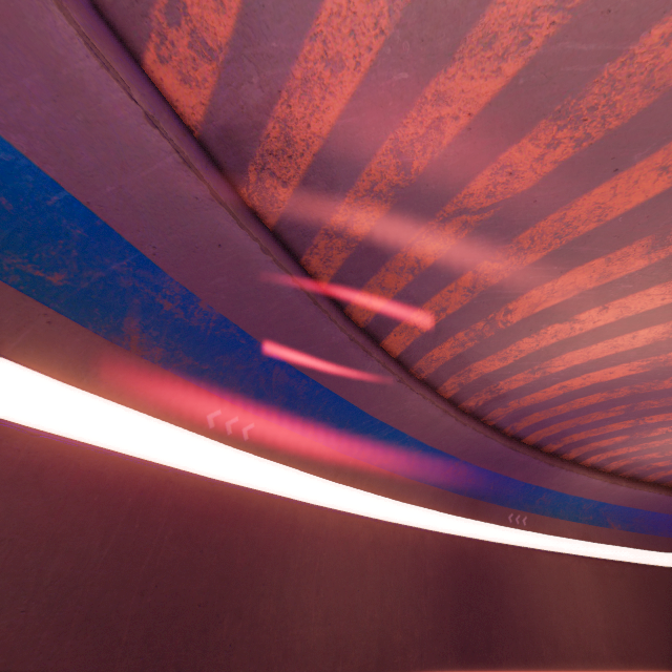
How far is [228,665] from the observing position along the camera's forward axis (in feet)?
22.8

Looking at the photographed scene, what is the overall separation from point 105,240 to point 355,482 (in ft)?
31.9

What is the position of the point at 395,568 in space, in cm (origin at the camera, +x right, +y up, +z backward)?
(210, -821, -1187)

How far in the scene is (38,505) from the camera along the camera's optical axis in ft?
16.7

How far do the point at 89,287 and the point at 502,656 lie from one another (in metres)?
19.2

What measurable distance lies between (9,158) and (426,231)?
6332 mm

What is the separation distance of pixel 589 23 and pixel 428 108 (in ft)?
6.29

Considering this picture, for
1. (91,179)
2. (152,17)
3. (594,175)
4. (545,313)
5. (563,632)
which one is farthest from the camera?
(563,632)

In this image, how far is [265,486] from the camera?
366 inches

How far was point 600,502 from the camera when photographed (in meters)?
18.7

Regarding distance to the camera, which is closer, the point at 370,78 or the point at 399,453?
the point at 370,78

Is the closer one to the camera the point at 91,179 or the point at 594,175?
the point at 91,179

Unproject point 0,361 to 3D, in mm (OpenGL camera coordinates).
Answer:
(-5144, -394, -5152)

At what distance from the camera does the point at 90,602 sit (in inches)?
211

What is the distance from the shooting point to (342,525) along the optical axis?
10.7 meters

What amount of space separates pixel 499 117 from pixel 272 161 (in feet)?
11.4

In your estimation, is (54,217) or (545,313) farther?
(545,313)

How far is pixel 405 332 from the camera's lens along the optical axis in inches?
362

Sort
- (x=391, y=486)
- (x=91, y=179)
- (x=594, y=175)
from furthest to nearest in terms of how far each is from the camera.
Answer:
(x=391, y=486), (x=594, y=175), (x=91, y=179)

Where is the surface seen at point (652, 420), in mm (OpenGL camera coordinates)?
(12396, -3310, -13156)

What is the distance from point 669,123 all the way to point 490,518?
646 inches

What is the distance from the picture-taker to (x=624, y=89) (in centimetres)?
443

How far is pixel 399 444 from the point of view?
12.2m
